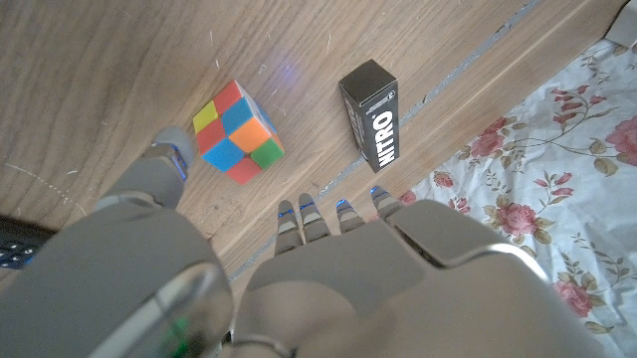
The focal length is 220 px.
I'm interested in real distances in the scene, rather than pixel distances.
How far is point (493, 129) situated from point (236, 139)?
56.2 cm

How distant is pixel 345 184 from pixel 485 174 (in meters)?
0.311

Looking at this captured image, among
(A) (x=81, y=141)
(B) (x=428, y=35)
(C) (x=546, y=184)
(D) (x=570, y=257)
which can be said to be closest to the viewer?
(A) (x=81, y=141)

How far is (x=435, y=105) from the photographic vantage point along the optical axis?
13.49 inches

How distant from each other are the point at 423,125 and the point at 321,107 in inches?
8.32

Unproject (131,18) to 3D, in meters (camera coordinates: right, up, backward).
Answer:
(-0.110, 0.092, -0.135)

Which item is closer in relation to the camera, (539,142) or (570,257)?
(570,257)

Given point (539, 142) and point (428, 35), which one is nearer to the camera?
point (428, 35)

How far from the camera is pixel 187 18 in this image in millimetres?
146

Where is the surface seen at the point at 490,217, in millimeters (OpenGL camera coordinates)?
(350, -61, -441)

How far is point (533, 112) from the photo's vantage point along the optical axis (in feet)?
1.495

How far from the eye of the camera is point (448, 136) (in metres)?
0.441

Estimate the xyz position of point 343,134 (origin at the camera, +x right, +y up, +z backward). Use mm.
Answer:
(41, 60, -297)

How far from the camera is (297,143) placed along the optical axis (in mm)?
270

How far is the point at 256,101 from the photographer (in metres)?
0.208

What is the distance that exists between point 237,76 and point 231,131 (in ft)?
0.174

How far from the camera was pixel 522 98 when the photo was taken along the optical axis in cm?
47.0

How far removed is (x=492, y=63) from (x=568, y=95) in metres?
0.255

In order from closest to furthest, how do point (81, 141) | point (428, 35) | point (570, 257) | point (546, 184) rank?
point (81, 141) → point (428, 35) → point (570, 257) → point (546, 184)

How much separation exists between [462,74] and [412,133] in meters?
0.098

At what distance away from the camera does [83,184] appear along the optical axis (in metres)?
0.192

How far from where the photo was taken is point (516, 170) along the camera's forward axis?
1.425 ft

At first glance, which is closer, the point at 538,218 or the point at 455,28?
the point at 455,28
